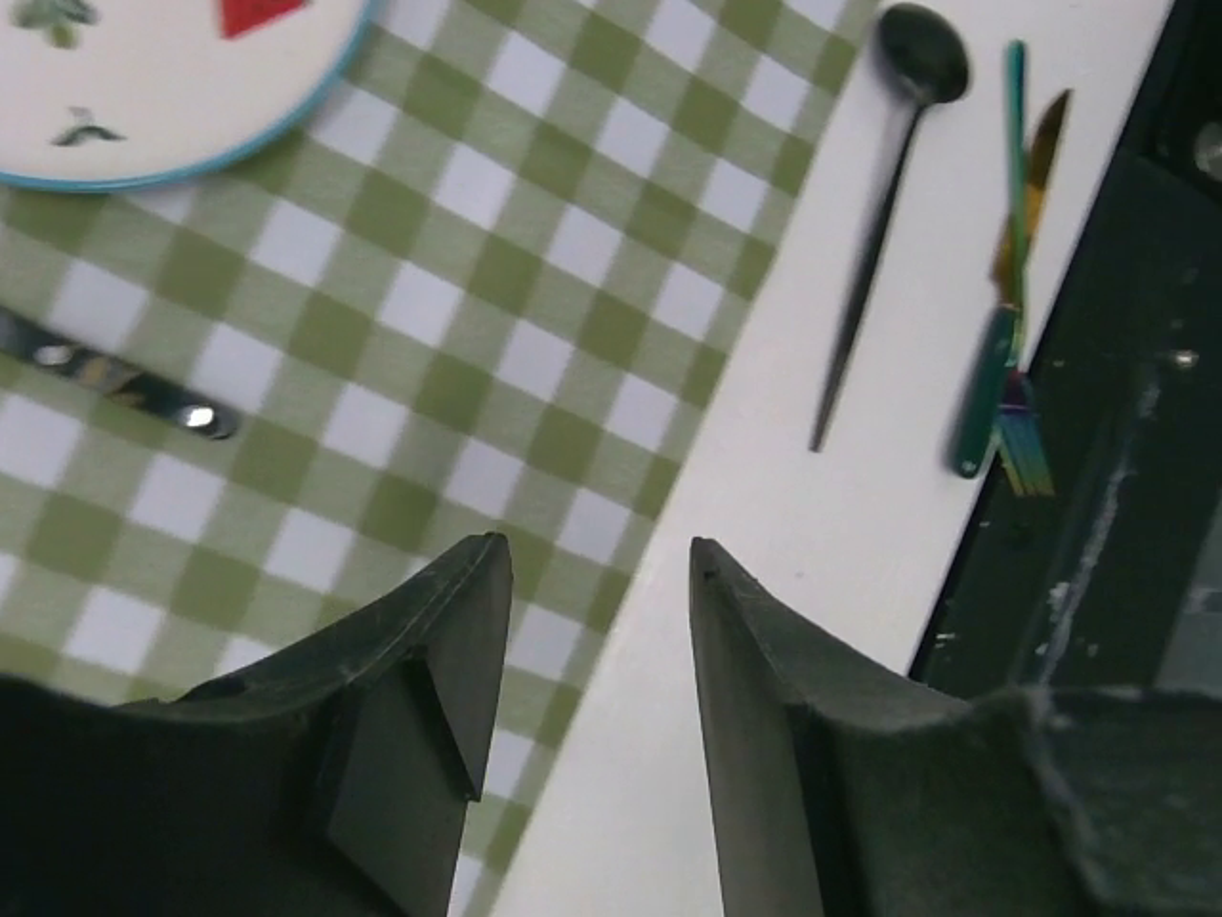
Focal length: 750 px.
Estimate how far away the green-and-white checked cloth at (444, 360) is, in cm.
26.6
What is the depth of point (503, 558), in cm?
13.7
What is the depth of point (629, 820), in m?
0.31
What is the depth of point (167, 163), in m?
0.24
